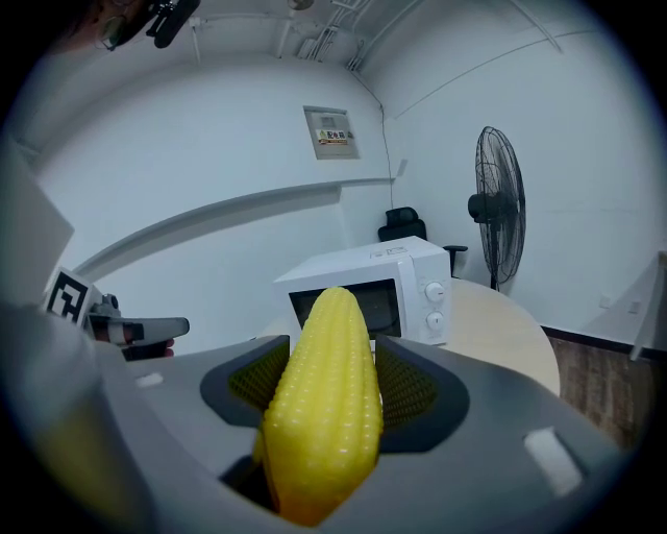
Question: What distance separates the surface at (416,165) from the camera? I need it in feet. Return JSON.
Answer: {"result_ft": 4.2}

Question: Give the depth of the surface at (306,290) relative to the camera. I need it in feet. Return JSON.
Answer: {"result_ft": 1.3}

Question: distance from the surface at (232,181) to the surface at (285,242)? I need it in feet. Return JSON.
Answer: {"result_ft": 1.9}

Question: Can you tell how much farther the camera is from the surface at (279,258) than from the surface at (232,181)? I need it in feet. Return JSON.
Answer: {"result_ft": 1.1}

Question: The surface at (350,211) is less than 8 ft from camera, true? Return JSON.
Answer: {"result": true}

Question: When you look at this photo, can you tell me which of the two, the surface at (435,300) or the surface at (285,242), is positioned farther away from the camera that took it? Return JSON.
Answer: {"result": "surface at (285,242)"}

